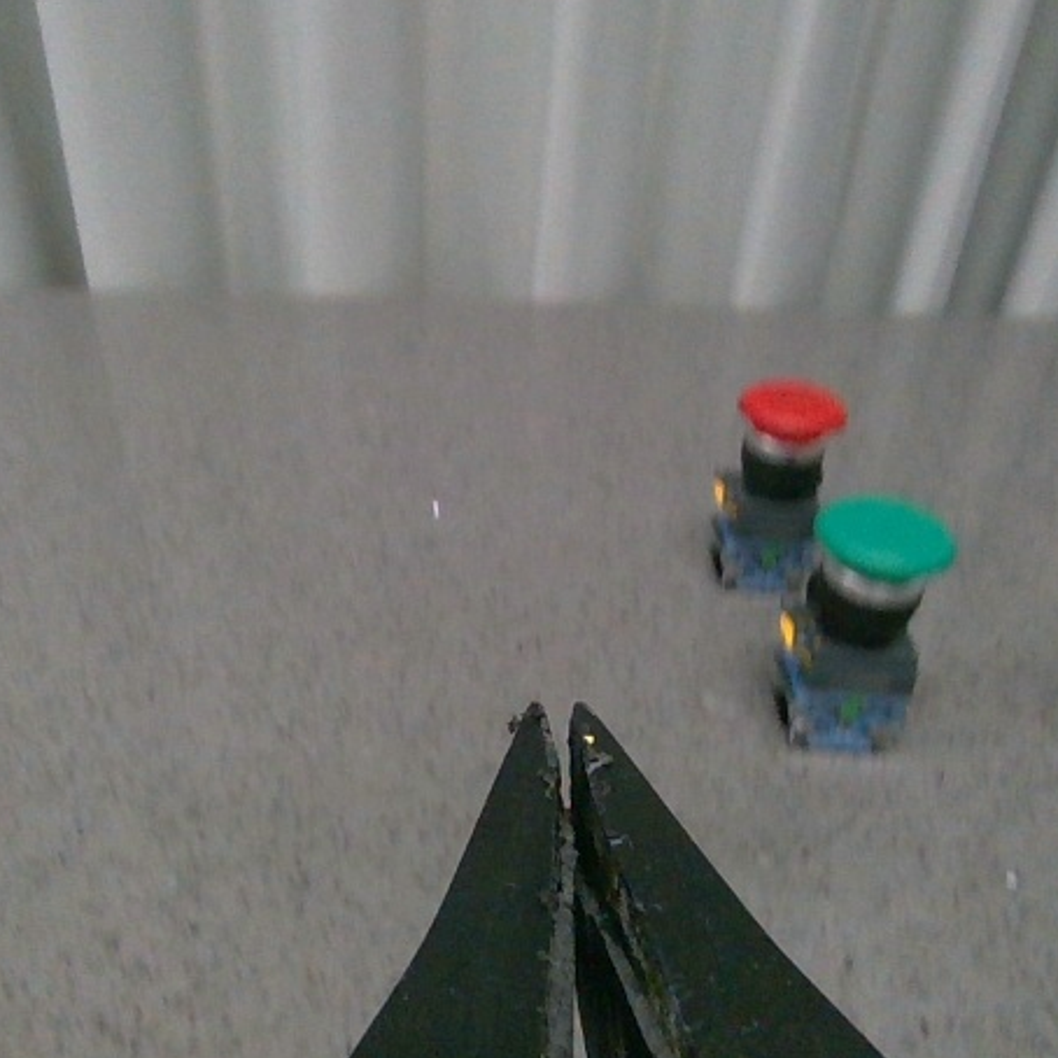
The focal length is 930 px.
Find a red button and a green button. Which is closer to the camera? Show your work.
Red button: at (795, 411), depth ≈ 32.9 cm
Green button: at (889, 539), depth ≈ 25.7 cm
Comparison: 25.7 < 32.9
Answer: green button
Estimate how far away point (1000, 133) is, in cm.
60.4
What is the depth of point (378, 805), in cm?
26.3
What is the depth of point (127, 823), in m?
0.256
